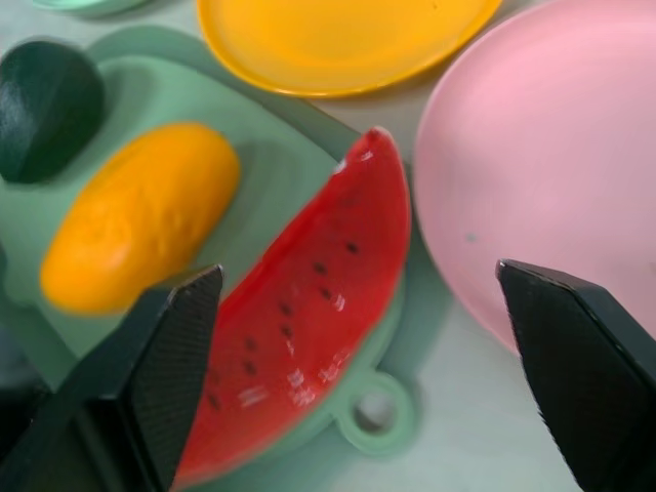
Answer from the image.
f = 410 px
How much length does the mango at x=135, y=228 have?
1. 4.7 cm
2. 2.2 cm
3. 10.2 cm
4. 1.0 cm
3. 10.2 cm
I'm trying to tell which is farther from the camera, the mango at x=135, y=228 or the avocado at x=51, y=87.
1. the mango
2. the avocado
2. the avocado
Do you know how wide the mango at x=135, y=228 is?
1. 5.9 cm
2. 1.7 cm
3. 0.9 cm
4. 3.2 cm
1. 5.9 cm
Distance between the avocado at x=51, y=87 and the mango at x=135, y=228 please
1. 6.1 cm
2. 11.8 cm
2. 11.8 cm
